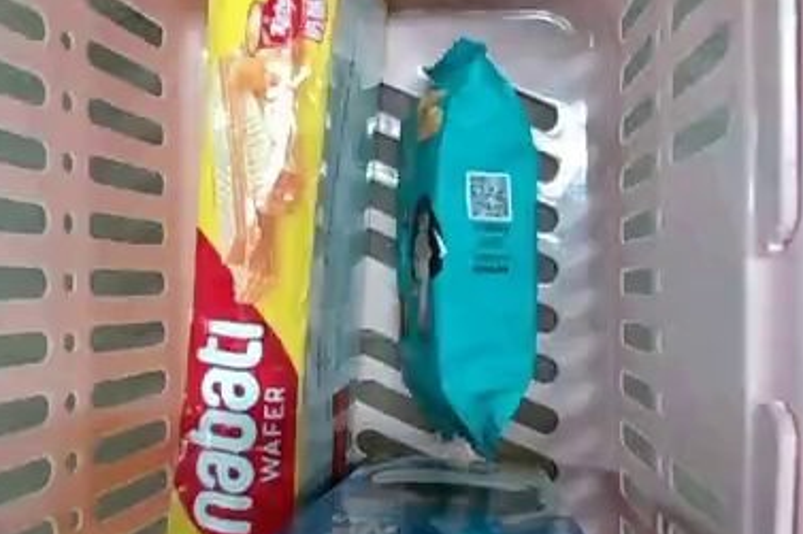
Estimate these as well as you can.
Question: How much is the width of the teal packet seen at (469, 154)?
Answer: approximately 4.6cm

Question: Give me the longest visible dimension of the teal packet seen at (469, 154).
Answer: approximately 12.1cm

